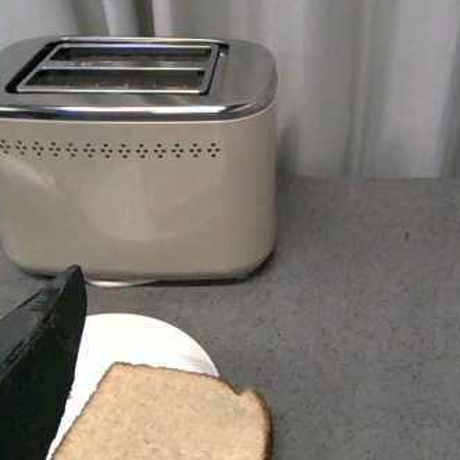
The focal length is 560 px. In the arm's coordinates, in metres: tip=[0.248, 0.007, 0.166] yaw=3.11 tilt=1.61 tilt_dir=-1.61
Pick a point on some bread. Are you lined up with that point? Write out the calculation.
Bread: at (166, 428)
Where the gripper would land if lowered vertically: below the image
Error right in the image ~ -0.074 m
Error up in the image ~ 0.155 m
Image right, in the arm's axes = (cos(yaw), sin(yaw)) = (cos(3.11), sin(3.11)) = (-1.000, 0.032)
Image up, in the arm's axes = (-sin(yaw), cos(yaw)) = (-0.032, -1.000)
Move = error right * image right + error up * image up = -0.074 * (-1.000, 0.032) + 0.155 * (-0.032, -1.000) = (0.069, -0.157) m
New position = tip + move = (0.248, 0.007) + (0.069, -0.157) = (0.317, -0.150) m
Distance to move = sqrt(0.069**2 + (-0.157)**2) = 0.171 m
Lined up (within 0.02 m)? 0.171 >= 0.02, so no
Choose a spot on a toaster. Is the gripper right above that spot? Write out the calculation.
Toaster: at (124, 166)
Where the gripper would land if lowered vertically: below the image
Error right in the image ~ -0.113 m
Error up in the image ~ 0.294 m
Image right, in the arm's axes = (cos(yaw), sin(yaw)) = (cos(3.11), sin(3.11)) = (-1.000, 0.032)
Image up, in the arm's axes = (-sin(yaw), cos(yaw)) = (-0.032, -1.000)
Move = error right * image right + error up * image up = -0.113 * (-1.000, 0.032) + 0.294 * (-0.032, -1.000) = (0.104, -0.298) m
New position = tip + move = (0.248, 0.007) + (0.104, -0.298) = (0.352, -0.291) m
Distance to move = sqrt(0.104**2 + (-0.298)**2) = 0.316 m
Lined up (within 0.02 m)? 0.316 >= 0.02, so no
